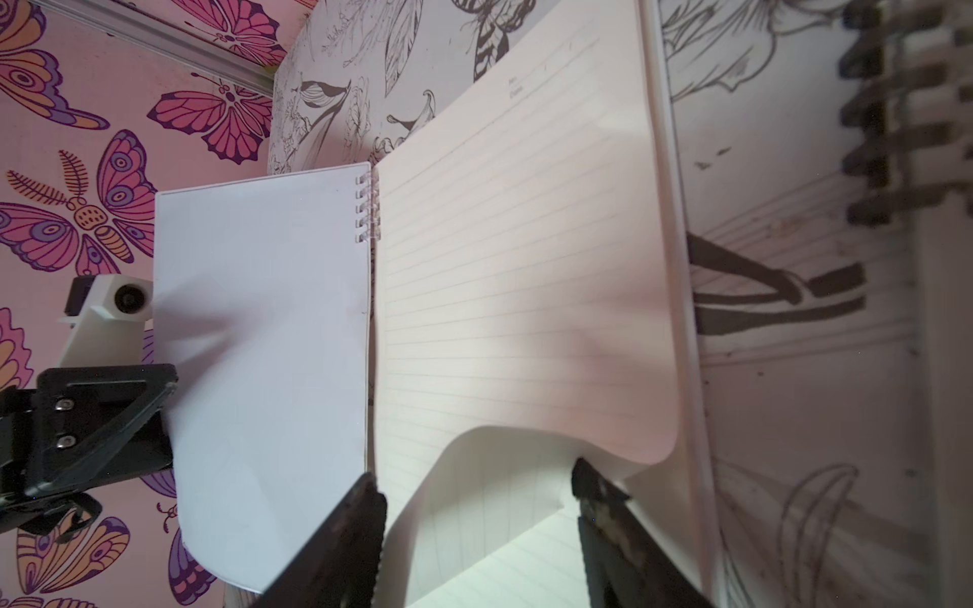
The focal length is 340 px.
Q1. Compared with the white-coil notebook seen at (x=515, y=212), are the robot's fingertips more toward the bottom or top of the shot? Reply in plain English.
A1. The robot's fingertips are nearer the bottom of the shot than the white-coil notebook seen at (x=515, y=212).

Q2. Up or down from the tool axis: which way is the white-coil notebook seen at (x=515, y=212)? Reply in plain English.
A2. It's up.

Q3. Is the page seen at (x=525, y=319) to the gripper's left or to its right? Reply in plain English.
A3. Right, that's it.

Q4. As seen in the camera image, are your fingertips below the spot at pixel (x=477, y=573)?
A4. Nope.

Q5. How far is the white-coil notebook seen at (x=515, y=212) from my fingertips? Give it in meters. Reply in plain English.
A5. The gap is 0.096 metres.

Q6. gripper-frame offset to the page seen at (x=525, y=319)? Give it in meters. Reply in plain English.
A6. It's 0.018 metres right, 0.021 metres up and 0.055 metres forward in the gripper's frame.

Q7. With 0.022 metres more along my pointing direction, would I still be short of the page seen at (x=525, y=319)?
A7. yep

